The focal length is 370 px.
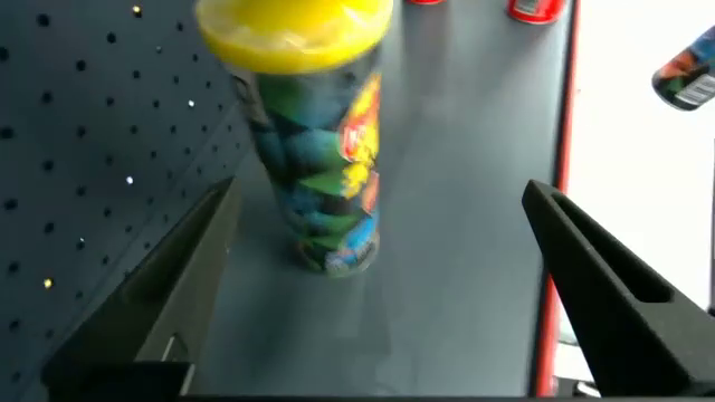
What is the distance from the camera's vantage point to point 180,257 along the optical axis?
0.091m

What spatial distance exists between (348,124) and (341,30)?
0.131 feet

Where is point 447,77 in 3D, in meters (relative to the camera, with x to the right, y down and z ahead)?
(0.103, -0.147, 0.412)

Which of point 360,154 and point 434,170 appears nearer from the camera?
point 360,154

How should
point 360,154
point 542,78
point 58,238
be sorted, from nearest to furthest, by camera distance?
point 360,154, point 58,238, point 542,78

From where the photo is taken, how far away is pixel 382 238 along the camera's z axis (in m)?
0.310

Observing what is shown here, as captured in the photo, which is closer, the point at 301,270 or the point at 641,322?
the point at 641,322

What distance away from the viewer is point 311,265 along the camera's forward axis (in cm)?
28.6

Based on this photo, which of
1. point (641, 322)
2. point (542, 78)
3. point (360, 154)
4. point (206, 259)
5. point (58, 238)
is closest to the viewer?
point (641, 322)

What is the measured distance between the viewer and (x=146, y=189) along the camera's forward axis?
0.869 ft

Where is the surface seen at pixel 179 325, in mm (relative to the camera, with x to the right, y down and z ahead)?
(-39, 26, 81)

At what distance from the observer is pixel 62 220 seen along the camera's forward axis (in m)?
0.213

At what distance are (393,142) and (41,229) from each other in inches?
10.95

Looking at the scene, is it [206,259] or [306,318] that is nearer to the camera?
[206,259]

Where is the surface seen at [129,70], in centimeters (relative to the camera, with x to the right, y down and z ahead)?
(-14.2, -8.6, 22.7)

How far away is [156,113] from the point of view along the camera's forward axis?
255mm

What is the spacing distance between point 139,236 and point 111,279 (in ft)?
0.113

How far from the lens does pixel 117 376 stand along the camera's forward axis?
62 millimetres

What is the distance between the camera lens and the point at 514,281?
281 mm

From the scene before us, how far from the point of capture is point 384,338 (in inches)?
10.55

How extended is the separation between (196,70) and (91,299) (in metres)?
0.179

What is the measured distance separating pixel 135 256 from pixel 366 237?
0.570ft

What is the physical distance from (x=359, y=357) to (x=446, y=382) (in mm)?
62
